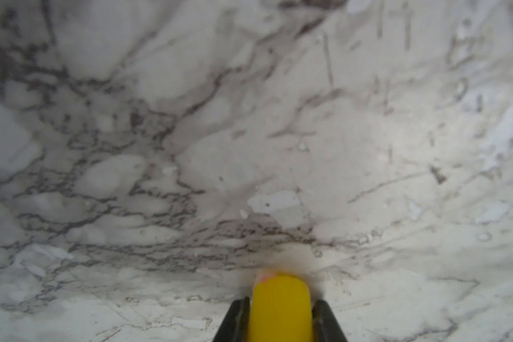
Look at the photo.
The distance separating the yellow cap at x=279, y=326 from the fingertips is 0.022 m.
